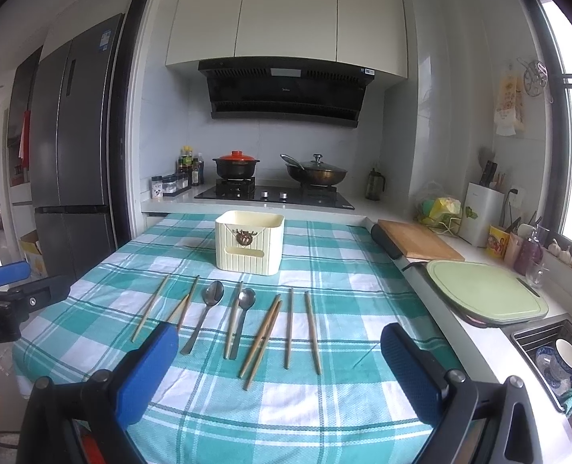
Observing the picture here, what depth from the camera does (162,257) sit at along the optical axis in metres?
0.639

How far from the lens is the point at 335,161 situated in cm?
150.1

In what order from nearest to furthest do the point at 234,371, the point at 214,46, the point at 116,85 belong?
the point at 234,371, the point at 116,85, the point at 214,46

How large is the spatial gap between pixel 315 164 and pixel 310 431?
116.1 centimetres

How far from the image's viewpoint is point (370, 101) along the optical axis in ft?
4.483

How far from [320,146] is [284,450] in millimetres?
1520

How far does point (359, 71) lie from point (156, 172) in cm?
115.1

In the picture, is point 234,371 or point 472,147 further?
point 472,147

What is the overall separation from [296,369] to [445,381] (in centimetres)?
31.5

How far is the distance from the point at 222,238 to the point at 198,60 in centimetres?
103.5

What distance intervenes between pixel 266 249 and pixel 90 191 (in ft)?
3.412

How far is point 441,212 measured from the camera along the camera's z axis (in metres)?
0.861

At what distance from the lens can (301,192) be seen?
1.259m

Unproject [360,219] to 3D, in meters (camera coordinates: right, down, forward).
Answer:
(0.319, -0.055, 1.017)

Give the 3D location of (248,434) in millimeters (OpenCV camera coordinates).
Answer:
(-43, 239, 215)

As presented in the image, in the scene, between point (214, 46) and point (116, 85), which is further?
point (214, 46)

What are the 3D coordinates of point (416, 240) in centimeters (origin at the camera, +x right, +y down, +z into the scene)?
(41.3, 2.2, 69.9)

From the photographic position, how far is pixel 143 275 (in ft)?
1.760

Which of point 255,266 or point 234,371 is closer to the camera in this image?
point 234,371

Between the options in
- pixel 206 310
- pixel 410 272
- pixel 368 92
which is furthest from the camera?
pixel 368 92

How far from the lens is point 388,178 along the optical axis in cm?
130.6

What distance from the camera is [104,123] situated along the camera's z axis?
826mm

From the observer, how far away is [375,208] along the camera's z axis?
3.927 feet
